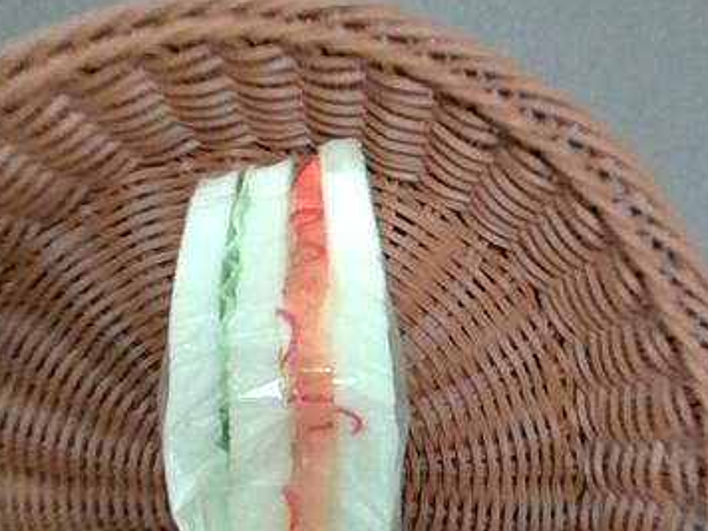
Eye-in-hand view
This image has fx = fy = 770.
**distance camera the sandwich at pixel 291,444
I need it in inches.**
About 5.6 in

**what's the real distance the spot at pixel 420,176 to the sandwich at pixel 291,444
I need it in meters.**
About 0.131 m

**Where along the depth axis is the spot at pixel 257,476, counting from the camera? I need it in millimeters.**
About 139 mm

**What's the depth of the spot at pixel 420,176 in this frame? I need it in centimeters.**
About 25.3 cm

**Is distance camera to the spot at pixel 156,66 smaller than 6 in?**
No

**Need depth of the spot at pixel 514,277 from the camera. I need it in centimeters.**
About 25.9 cm

